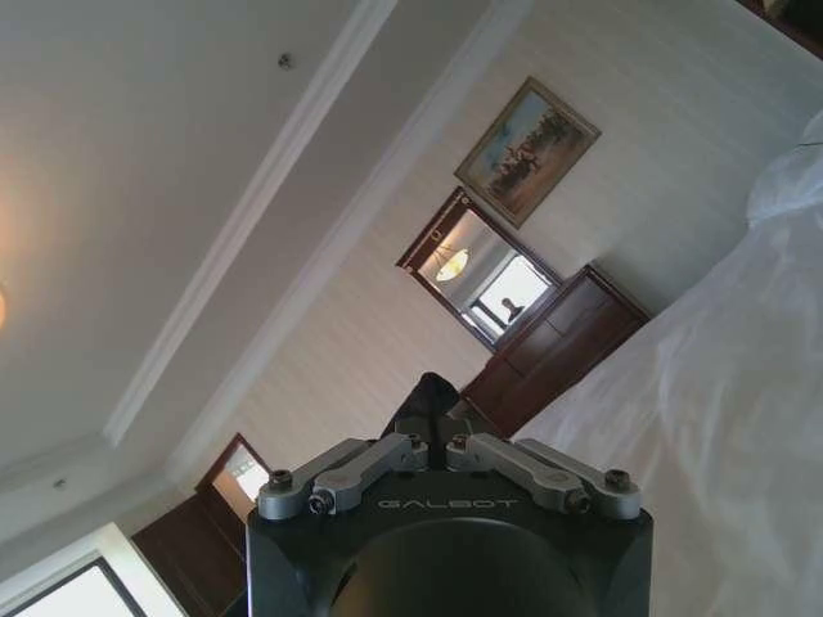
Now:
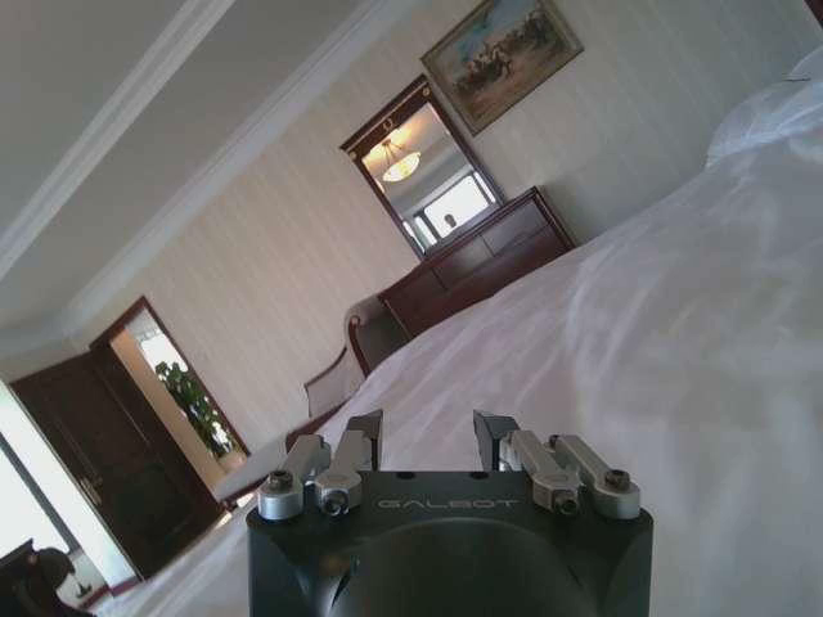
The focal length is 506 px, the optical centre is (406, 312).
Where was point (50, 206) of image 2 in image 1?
[157, 367]
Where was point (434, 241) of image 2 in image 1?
[498, 328]
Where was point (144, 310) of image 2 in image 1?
[240, 445]
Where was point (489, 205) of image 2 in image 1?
[546, 287]
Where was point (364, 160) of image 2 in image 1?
[420, 270]
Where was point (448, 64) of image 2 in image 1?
[479, 173]
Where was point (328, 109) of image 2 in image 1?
[379, 233]
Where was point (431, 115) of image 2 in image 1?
[473, 218]
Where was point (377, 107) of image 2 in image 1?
[423, 223]
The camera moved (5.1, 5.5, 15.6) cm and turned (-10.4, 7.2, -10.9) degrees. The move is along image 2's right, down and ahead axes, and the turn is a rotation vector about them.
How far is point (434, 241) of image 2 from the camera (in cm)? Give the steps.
Match in image 1: (498, 328)
Lens distortion: small
Corrected for the turn = (498, 328) rotated by (10.4, -7.2, 10.9) degrees = (438, 248)
Disparity in y = 248 - 241 = 7 px, too small to triangulate
Depth: about 345.2 cm
